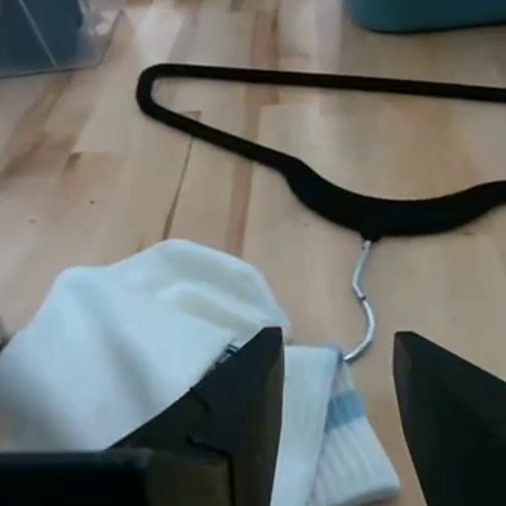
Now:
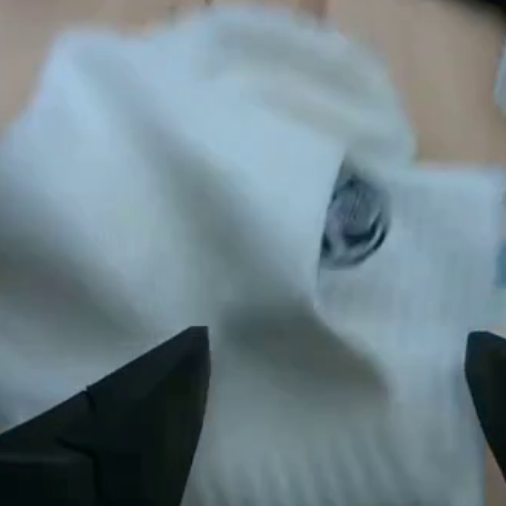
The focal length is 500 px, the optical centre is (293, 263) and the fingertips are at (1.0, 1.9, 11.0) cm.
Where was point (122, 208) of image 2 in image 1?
[78, 384]
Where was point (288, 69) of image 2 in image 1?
[203, 281]
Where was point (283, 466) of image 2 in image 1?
out of view
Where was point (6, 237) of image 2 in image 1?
[7, 407]
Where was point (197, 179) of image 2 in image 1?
[129, 359]
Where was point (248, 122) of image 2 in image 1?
[164, 325]
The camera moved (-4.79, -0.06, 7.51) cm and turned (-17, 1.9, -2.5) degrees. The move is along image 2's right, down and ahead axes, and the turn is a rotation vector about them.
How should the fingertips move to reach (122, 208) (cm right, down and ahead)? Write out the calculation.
Match in image 1: (78, 384)
Lens distortion: small
With the camera's turn undone = (78, 384) rotated by (17, -1.9, 2.5) degrees = (62, 224)
Parallax in x = 62 - 122 = -60 px
Pixels from centre = 62 - 293 = -231 px
Depth = (focal length * move right - pixels from centre * move ahead) / parallax = (500 * (-4.79) - (-231) * 7.51) / (-60) = (-2395 - (-1734.81)) / (-60) = -660.19 / (-60) = 11.0 cm
Right of the camera = (x - centre x) * depth / focal length = (122 - 293) * 11.0 / 500 = -3.8 cm
Down from the camera = (y - centre y) * depth / focal length = (208 - 263) * 11.0 / 500 = -1.2 cm
Offset = (right, down, depth) - fingertips = (-3.8, -1.2, 11.0) - (1.0, 1.9, 11.0) = (-4.8, -3.1, 0.0) cm
Between the fingers? no
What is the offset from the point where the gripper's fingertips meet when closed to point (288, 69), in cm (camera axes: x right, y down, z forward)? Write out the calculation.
Match in image 1: (203, 281)
Lens distortion: small
With the camera's turn undone = (203, 281) rotated by (17, -1.9, 2.5) degrees = (185, 125)
Parallax in x = 185 - 288 = -103 px
Pixels from centre = 185 - 293 = -108 px
Depth = (focal length * move right - pixels from centre * move ahead) / parallax = (500 * (-4.79) - (-108) * 7.51) / (-103) = (-2395 - (-811.08)) / (-103) = -1583.92 / (-103) = 15.4 cm
Right of the camera = (x - centre x) * depth / focal length = (288 - 293) * 15.4 / 500 = -0.2 cm
Down from the camera = (y - centre y) * depth / focal length = (69 - 263) * 15.4 / 500 = -6.0 cm
Offset = (right, down, depth) - fingertips = (-0.2, -6.0, 15.4) - (1.0, 1.9, 11.0) = (-1.2, -7.9, 4.4) cm
Between the fingers? no
